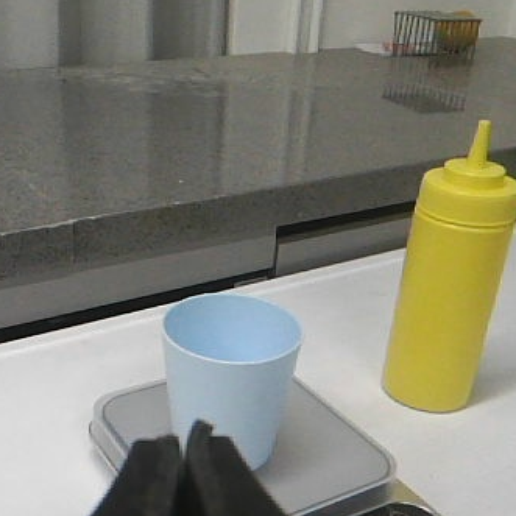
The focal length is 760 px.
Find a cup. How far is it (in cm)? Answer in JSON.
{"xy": [229, 345], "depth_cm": 45.0}
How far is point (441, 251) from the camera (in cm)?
51.3
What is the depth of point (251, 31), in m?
1.362
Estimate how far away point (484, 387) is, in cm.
58.7
